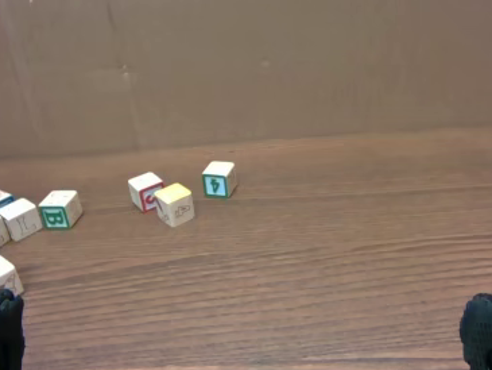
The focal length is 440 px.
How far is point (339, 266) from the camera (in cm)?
37.9
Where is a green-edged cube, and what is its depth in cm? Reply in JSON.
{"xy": [220, 173], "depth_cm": 49.0}
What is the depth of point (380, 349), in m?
0.300
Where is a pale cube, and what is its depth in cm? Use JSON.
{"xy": [19, 214], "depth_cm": 44.8}
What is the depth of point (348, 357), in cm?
29.7
